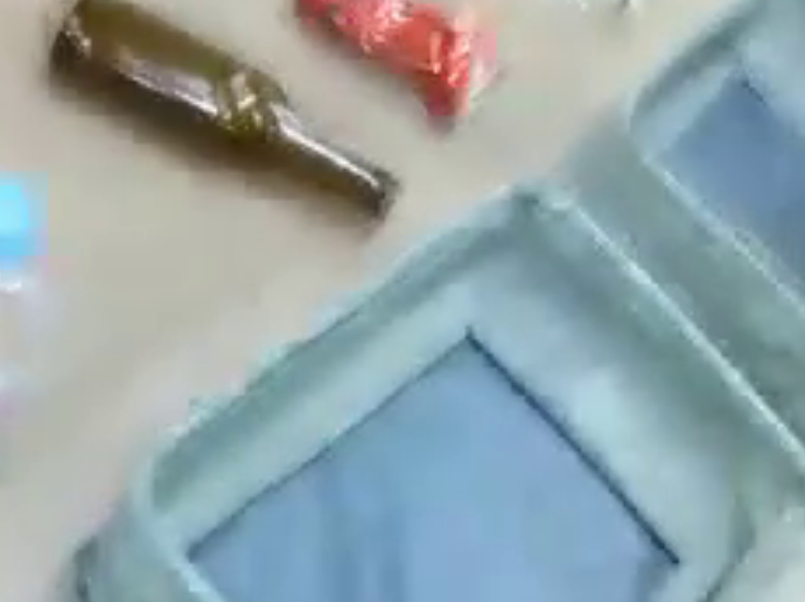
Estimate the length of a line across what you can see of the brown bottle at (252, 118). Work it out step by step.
Real size ≈ 19.5 cm
Endpoints: (61, 22), (396, 190)
Size in the image = √((396 − 61)² + (190 − 22)²) = 375 px
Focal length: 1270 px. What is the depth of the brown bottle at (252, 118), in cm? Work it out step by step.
Depth = focal length × real size ÷ size in the image = 1270 × 19.5 ÷ 375 = 66.0 cm
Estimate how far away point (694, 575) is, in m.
0.598
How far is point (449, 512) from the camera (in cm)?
59.0
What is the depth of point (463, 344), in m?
0.623
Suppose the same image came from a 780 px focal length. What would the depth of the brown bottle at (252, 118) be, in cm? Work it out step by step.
Depth = focal length × real size ÷ size in the image = 780 × 19.5 ÷ 375 = 40.6 cm
